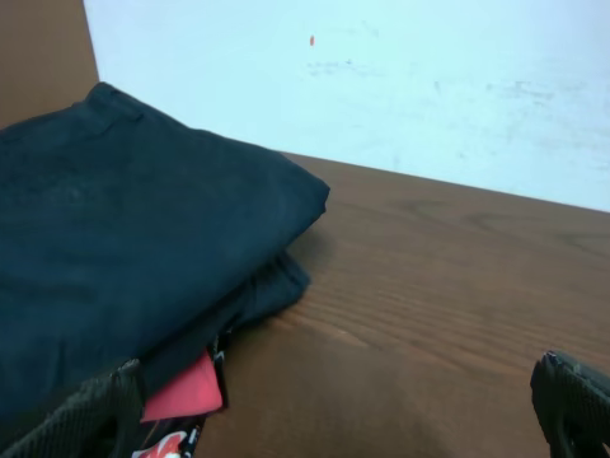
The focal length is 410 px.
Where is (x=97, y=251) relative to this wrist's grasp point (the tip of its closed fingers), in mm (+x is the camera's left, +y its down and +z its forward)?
(114, -22, 127)

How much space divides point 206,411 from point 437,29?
486 mm

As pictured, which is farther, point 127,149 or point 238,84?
point 238,84

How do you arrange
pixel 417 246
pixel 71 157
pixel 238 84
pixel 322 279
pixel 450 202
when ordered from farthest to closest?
pixel 238 84 > pixel 450 202 > pixel 417 246 > pixel 322 279 > pixel 71 157

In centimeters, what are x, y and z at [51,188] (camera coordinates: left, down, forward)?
(16.2, -2.6, 27.8)

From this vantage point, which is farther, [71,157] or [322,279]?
[322,279]

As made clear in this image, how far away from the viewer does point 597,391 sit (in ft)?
0.232

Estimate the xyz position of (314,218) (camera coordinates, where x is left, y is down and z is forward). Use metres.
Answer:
(-0.008, -0.009, 0.327)

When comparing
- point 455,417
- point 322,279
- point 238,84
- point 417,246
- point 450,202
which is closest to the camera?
point 455,417

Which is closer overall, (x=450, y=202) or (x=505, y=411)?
(x=505, y=411)

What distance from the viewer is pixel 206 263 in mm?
239

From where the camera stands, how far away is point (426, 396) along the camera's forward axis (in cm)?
28.4

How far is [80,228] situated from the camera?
23.7cm

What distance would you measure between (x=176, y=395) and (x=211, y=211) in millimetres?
114

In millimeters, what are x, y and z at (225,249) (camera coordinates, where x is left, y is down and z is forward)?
(47, 13, 254)

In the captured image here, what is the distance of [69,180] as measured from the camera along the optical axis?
292mm

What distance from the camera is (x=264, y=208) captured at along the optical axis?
0.293 m

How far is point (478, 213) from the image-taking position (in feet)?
1.689

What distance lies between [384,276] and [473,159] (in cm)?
27.0

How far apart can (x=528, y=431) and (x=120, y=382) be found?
0.276 m

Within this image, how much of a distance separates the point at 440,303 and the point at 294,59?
39.4cm

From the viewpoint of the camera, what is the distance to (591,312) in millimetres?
364

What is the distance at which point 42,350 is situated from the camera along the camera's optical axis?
165mm

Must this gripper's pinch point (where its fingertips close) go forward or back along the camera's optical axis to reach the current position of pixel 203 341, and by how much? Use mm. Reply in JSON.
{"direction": "forward", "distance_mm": 152}

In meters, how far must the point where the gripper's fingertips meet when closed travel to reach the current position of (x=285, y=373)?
0.215

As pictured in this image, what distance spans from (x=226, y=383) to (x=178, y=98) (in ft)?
1.672

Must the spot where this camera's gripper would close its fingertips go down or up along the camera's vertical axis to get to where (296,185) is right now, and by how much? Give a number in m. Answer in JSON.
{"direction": "up", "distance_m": 0.068}
